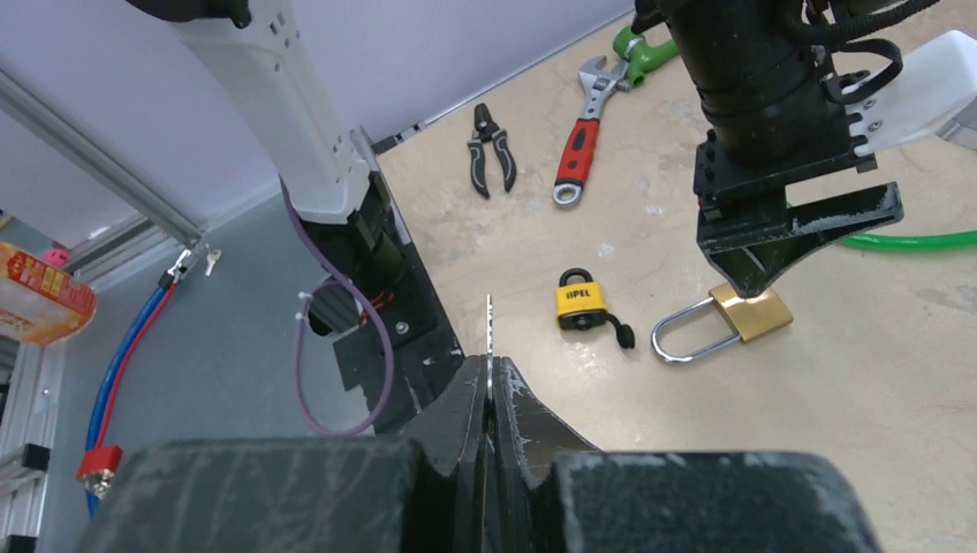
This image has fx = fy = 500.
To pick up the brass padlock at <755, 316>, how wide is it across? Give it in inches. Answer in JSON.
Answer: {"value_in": 1.9}
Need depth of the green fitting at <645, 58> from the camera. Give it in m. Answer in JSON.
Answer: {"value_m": 0.628}
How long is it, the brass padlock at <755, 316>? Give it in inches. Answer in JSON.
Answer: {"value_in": 4.5}
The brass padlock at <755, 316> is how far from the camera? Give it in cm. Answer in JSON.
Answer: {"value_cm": 42.4}
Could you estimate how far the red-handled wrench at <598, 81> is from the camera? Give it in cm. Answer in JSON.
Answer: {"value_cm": 64.4}
